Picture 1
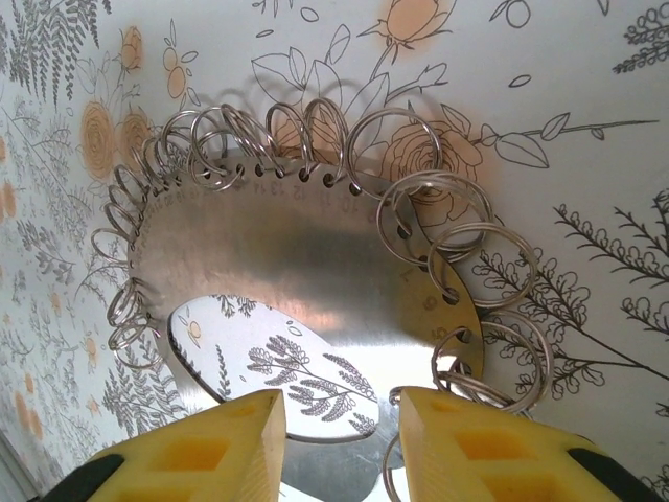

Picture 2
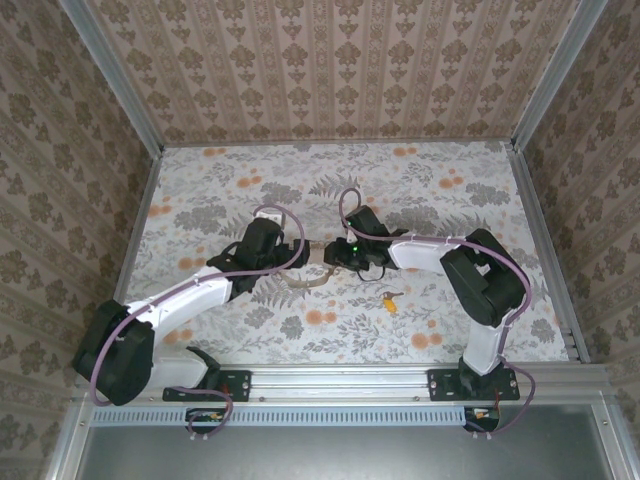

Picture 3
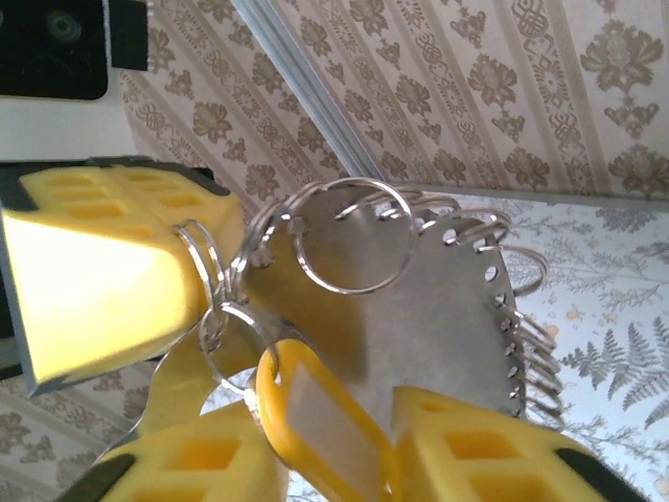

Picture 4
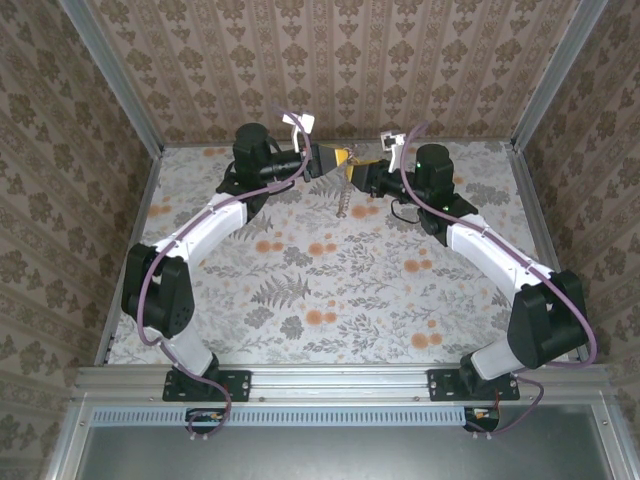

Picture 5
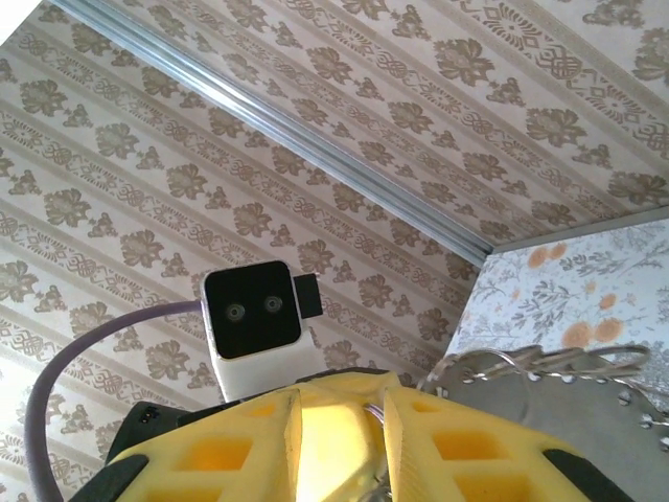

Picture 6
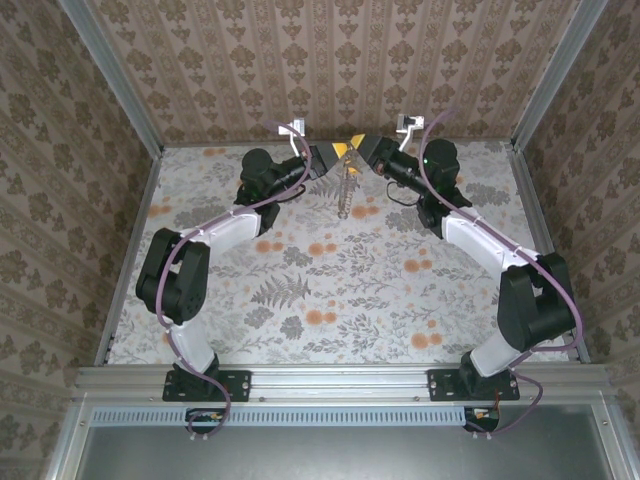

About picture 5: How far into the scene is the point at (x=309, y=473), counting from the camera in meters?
0.111
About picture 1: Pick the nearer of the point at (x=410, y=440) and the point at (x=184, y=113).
point at (x=410, y=440)
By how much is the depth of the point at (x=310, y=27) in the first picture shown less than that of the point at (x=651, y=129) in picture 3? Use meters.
0.292
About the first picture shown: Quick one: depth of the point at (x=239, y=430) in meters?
0.071
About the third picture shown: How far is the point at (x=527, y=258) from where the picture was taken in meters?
0.482
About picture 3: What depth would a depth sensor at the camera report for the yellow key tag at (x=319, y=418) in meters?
0.073
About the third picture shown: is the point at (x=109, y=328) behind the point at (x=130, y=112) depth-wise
Nope
